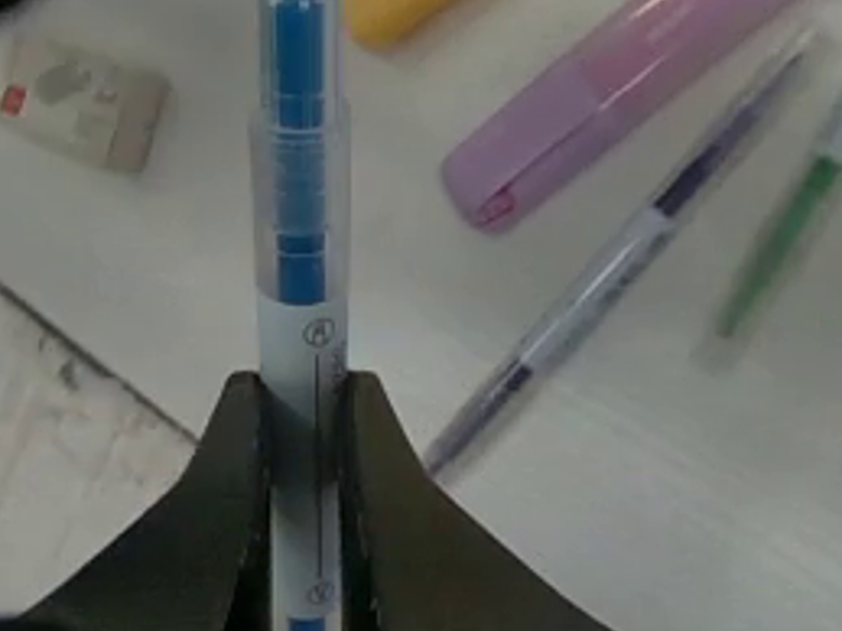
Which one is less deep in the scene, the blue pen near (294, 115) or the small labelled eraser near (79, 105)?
The blue pen.

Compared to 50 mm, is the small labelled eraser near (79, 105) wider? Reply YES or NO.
NO.

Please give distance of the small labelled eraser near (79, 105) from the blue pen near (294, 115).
Approximately 26.8 cm.

